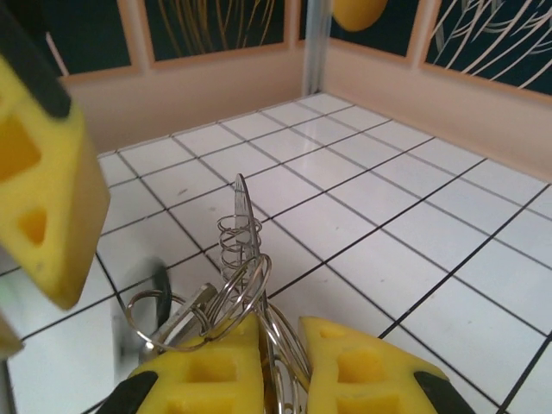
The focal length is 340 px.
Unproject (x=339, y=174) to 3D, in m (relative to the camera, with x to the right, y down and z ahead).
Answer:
(0.100, -0.057, 0.538)

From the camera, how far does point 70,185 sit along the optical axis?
6.6 centimetres

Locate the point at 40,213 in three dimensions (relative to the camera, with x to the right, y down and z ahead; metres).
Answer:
(-0.044, 0.001, 0.063)

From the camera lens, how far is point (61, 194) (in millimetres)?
65

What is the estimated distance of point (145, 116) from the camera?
65.5cm

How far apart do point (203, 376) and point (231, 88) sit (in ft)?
2.451

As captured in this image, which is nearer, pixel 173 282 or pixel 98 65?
pixel 173 282

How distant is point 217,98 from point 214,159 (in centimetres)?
23.2

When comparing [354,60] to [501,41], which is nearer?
[501,41]

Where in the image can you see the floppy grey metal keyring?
(244, 263)

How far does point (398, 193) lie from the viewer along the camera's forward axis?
0.500m

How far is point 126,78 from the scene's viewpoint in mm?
607

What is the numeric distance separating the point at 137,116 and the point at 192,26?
0.653 feet

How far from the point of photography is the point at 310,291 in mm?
356

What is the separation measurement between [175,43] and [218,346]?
68.0cm

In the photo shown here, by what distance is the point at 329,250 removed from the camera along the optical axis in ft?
1.322

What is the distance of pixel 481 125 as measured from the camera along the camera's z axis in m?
0.611

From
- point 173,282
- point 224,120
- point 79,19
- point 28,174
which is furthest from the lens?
point 224,120
